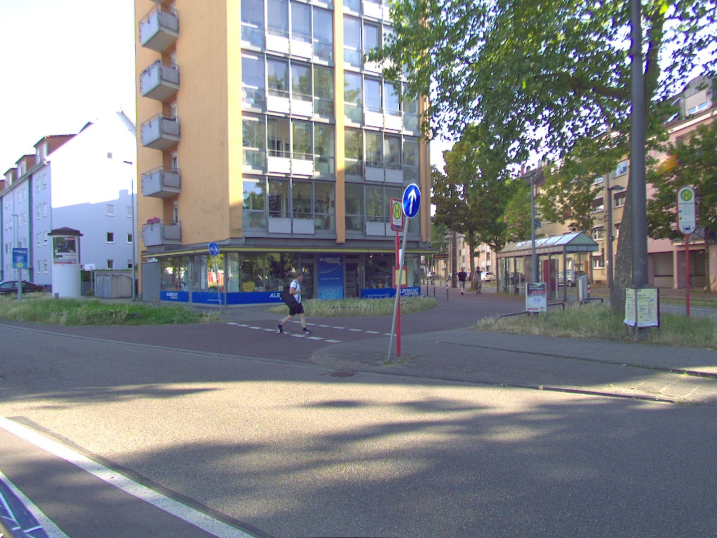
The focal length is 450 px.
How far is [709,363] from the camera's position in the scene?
755cm

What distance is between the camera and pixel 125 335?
12482mm

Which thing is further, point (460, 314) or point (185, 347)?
point (460, 314)

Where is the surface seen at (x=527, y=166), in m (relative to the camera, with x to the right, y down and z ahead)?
(5.63, -3.32, 14.97)

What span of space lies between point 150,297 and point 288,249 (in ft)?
37.7

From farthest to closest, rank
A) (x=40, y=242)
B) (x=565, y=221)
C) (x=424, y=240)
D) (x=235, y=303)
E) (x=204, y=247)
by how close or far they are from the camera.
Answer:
(x=565, y=221), (x=40, y=242), (x=424, y=240), (x=204, y=247), (x=235, y=303)

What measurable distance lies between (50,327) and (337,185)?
13102mm

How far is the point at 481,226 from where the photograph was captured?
31201 millimetres

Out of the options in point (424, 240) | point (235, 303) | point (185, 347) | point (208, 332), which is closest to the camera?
point (185, 347)

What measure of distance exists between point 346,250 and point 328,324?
7.76m

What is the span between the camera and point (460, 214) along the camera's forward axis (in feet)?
101

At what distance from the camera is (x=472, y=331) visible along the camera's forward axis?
12695 mm

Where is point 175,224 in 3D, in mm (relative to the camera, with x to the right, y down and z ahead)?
(-10742, -2555, 26033)

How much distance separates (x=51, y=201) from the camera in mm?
41869

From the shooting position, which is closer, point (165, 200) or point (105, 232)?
point (165, 200)

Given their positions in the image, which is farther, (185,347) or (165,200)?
(165,200)

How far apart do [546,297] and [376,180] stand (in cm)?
1154

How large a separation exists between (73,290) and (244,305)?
1107cm

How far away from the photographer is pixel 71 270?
24.4 m

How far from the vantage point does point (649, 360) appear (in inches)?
313

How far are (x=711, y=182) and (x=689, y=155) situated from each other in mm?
3195

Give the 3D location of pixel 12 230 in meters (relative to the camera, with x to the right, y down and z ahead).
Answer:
(-43.18, -4.68, 55.05)

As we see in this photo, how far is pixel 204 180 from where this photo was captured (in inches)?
874
